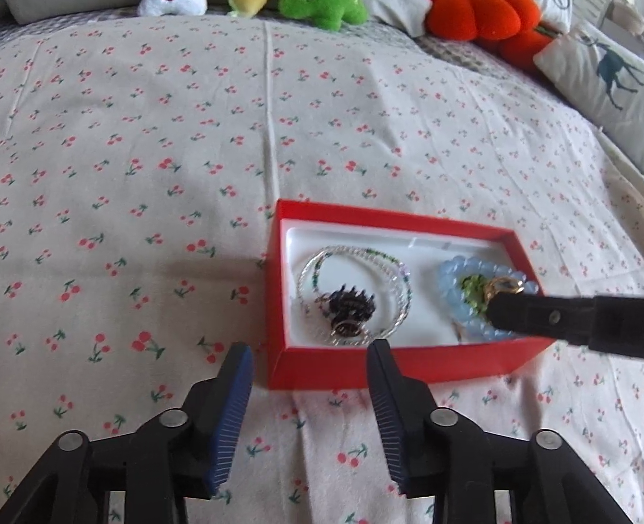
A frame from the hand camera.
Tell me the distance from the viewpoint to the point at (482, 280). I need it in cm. 21.9
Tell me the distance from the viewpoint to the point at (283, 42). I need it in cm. 37.5
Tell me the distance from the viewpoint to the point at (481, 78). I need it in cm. 50.0
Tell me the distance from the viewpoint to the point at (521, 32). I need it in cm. 63.1
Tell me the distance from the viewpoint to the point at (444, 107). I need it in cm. 41.1
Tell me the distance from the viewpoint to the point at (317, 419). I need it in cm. 17.9
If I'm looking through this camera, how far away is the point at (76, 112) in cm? 27.2
